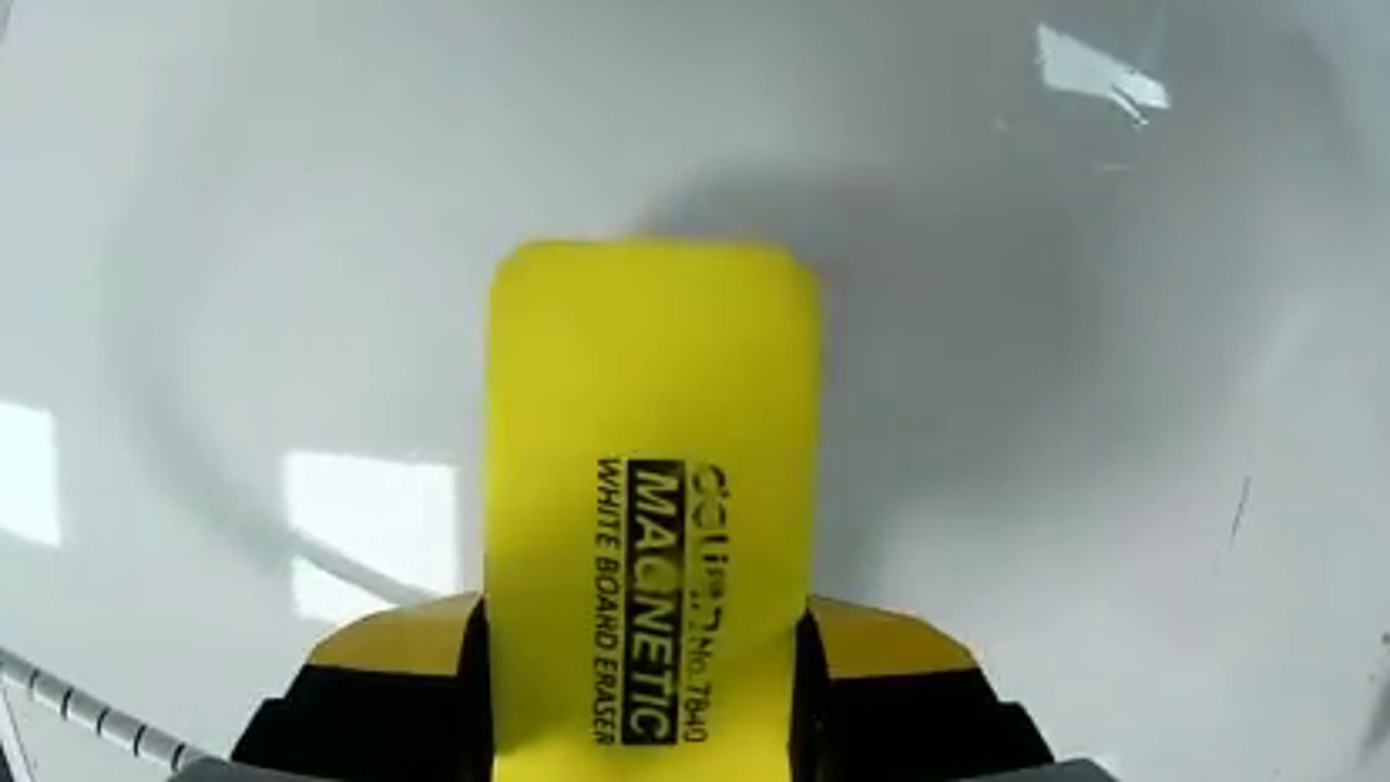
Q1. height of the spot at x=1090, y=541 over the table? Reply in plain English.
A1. It's 0.0 centimetres up.

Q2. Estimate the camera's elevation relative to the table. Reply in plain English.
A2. The camera is at 16.2 centimetres.

